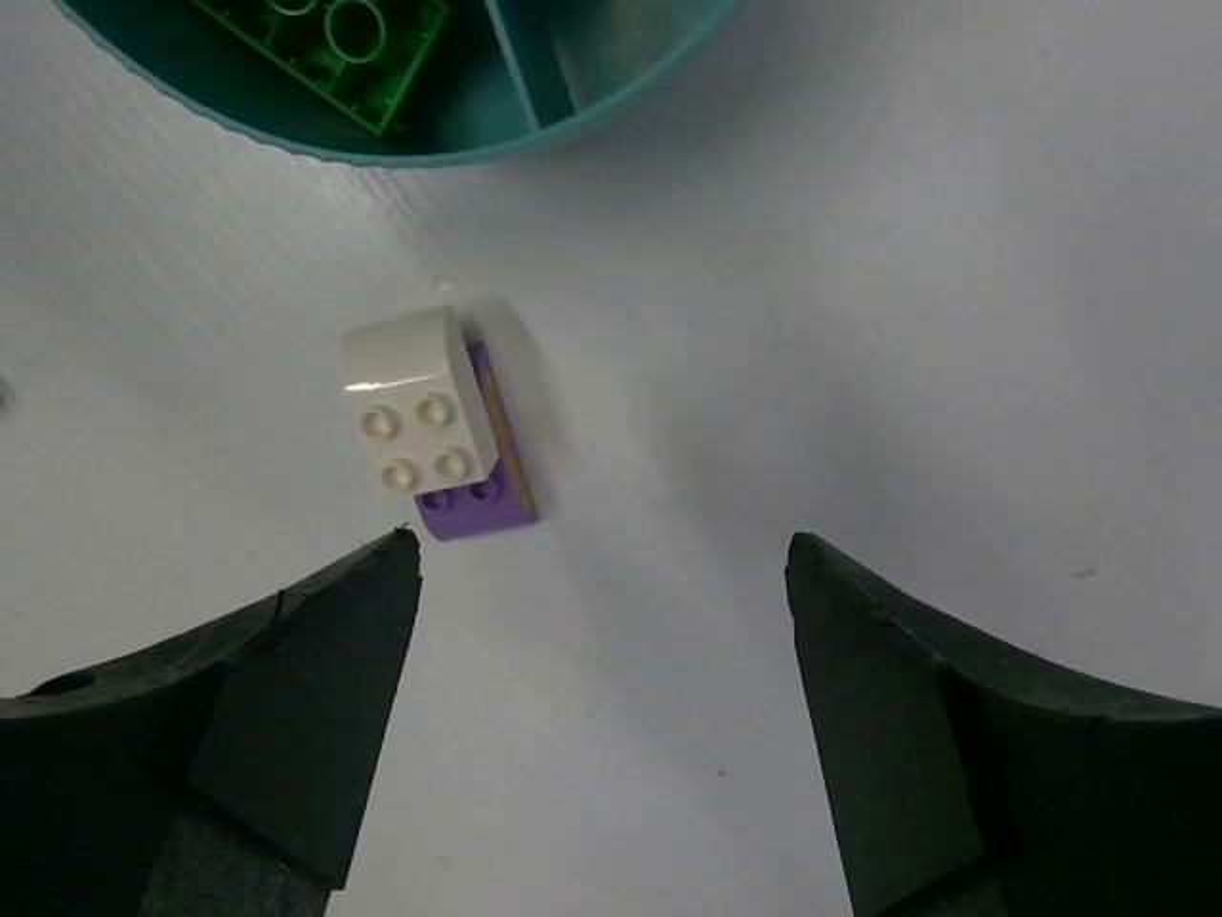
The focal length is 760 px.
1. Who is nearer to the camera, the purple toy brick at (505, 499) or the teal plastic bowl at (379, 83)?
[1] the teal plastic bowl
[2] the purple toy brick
[1] the teal plastic bowl
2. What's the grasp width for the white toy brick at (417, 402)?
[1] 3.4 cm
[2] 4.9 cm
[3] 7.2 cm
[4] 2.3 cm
[1] 3.4 cm
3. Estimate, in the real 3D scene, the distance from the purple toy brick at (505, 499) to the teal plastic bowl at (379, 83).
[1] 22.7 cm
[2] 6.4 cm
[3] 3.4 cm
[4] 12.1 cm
[4] 12.1 cm
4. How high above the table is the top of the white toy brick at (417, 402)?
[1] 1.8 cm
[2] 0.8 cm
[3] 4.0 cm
[3] 4.0 cm
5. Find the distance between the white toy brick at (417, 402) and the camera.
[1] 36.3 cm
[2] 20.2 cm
[2] 20.2 cm
